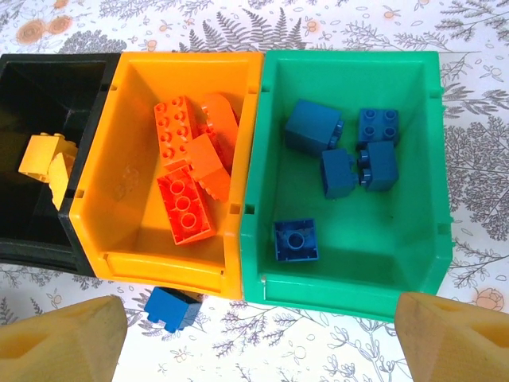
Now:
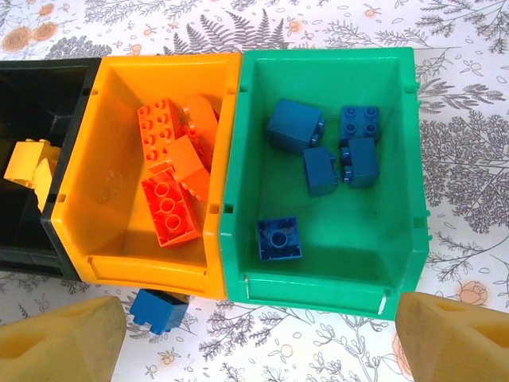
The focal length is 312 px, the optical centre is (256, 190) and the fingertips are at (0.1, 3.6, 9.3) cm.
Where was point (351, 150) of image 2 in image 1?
[370, 153]
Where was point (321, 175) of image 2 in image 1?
[340, 177]
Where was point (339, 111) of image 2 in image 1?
[358, 114]
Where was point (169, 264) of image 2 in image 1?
[185, 263]
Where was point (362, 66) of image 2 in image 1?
[385, 69]
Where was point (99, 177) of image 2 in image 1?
[116, 174]
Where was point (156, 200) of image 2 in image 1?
[171, 197]
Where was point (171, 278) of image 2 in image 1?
[187, 276]
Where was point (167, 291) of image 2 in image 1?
[181, 290]
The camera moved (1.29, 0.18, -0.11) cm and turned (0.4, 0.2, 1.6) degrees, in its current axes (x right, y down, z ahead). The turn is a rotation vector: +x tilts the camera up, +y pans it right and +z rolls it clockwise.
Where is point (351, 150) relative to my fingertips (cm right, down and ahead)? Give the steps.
In image 1: (370, 153)
Lens distortion: small
Corrected for the turn = (370, 153) rotated by (-0.4, -0.2, -1.6) degrees = (368, 152)
Parallax in x = 368 - 351 = 17 px
Pixels from centre = 368 - 256 = 112 px
Depth = (focal length * move right - pixels from centre * move ahead) / parallax = (312 * 1.29 - 112 * (-0.11)) / 17 = (402.48 - (-12.32)) / 17 = 414.8 / 17 = 24.4 cm
Right of the camera = (x - centre x) * depth / focal length = (351 - 256) * 24.4 / 312 = 7.4 cm
Down from the camera = (y - centre y) * depth / focal length = (150 - 190) * 24.4 / 312 = -3.1 cm
Offset = (right, down, depth) - fingertips = (7.4, -3.1, 24.4) - (0.1, 3.6, 9.3) = (7.3, -6.7, 15.1) cm
Between the fingers? no
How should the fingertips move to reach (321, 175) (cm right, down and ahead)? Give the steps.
In image 1: (340, 177)
Lens distortion: small
Corrected for the turn = (340, 177) rotated by (-0.4, -0.2, -1.6) degrees = (338, 177)
Parallax in x = 338 - 321 = 17 px
Pixels from centre = 338 - 256 = 82 px
Depth = (focal length * move right - pixels from centre * move ahead) / parallax = (312 * 1.29 - 82 * (-0.11)) / 17 = (402.48 - (-9.02)) / 17 = 411.5 / 17 = 24.2 cm
Right of the camera = (x - centre x) * depth / focal length = (321 - 256) * 24.2 / 312 = 5.0 cm
Down from the camera = (y - centre y) * depth / focal length = (175 - 190) * 24.2 / 312 = -1.2 cm
Offset = (right, down, depth) - fingertips = (5.0, -1.2, 24.2) - (0.1, 3.6, 9.3) = (4.9, -4.8, 14.9) cm
Between the fingers? no
